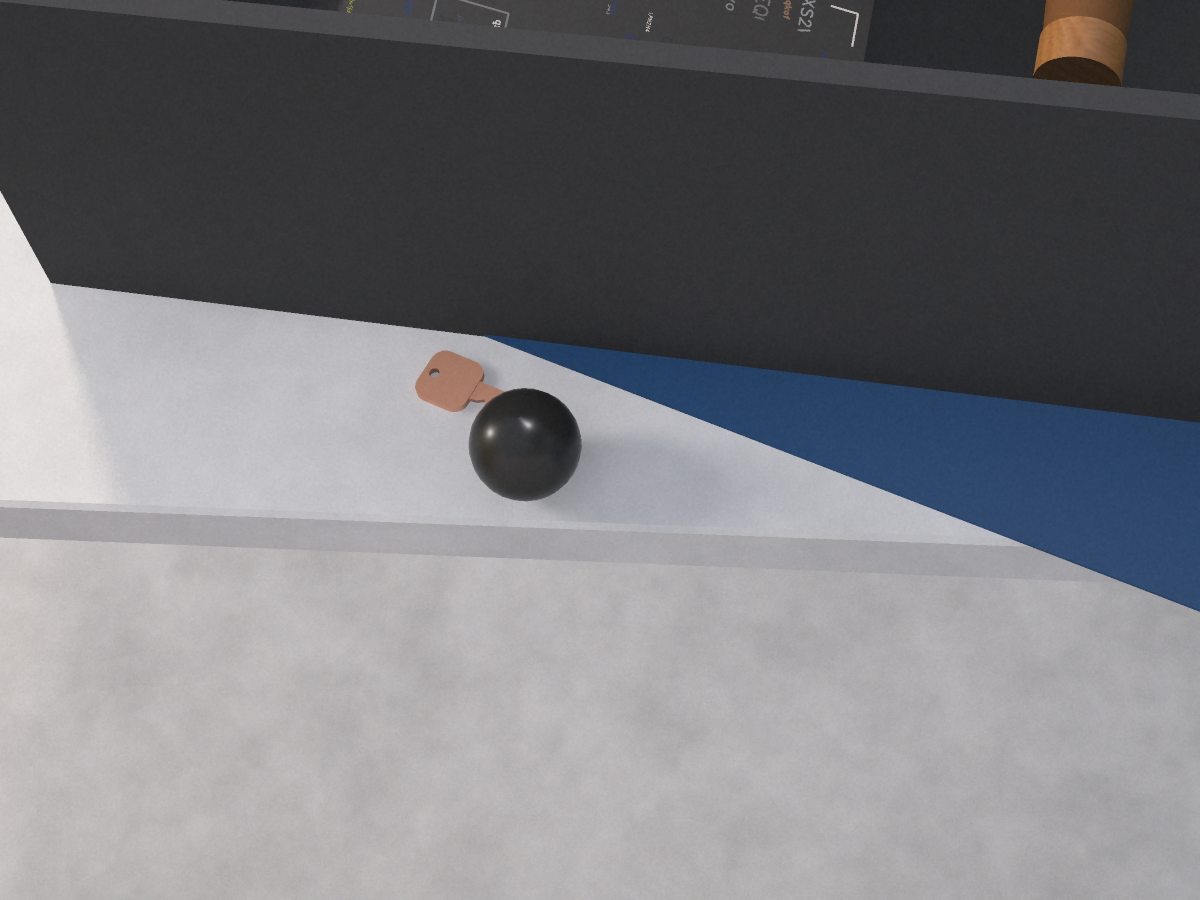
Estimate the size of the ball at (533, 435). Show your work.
Real span ≈ 3.9 cm
Opposite edges: (485, 484), (564, 405)
Span in pixels = sqrt((564 - 485)^2 + (484 - 405)^2) = 112 px
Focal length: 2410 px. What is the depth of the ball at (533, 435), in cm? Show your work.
Distance from the camera = focal length * real span / span in pixels = 2410 * 3.9 / 112 = 83.9 cm
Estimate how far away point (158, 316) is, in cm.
92.0
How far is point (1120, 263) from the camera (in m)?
0.773
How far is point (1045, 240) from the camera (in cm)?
77.1
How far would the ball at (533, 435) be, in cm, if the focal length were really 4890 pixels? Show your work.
Distance from the camera = focal length * real span / span in pixels = 4890 * 3.9 / 112 = 170.3 cm
